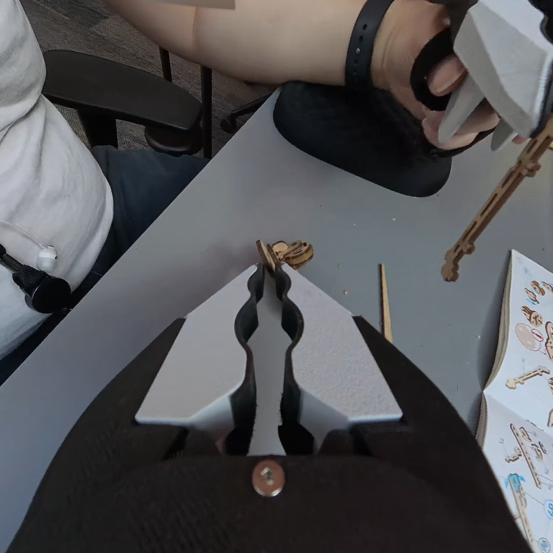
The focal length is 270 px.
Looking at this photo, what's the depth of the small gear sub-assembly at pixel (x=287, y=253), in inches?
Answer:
Approximately 7.0 in.
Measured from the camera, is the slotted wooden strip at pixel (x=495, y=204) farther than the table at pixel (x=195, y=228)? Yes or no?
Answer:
No
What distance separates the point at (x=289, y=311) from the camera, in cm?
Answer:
Roughly 10.2 cm.
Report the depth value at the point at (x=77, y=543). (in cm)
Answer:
It's roughly 4.0 cm from the lens.
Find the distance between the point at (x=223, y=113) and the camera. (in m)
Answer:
About 1.331 m.
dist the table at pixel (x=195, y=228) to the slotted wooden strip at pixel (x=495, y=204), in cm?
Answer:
Estimated: 17.4 cm.
